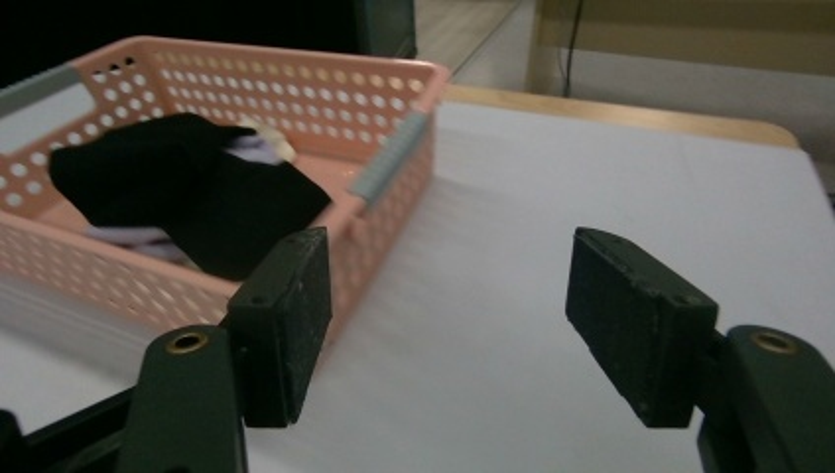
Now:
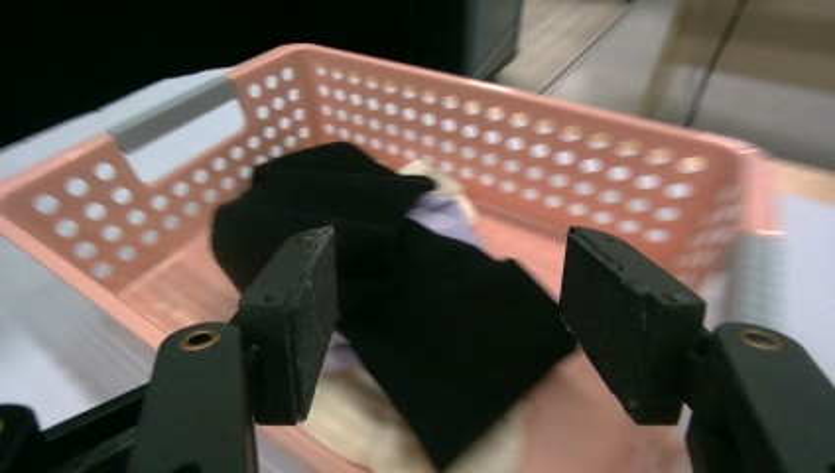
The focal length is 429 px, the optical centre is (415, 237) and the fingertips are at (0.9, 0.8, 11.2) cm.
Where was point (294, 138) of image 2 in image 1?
[147, 117]
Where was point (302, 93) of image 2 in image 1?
[147, 78]
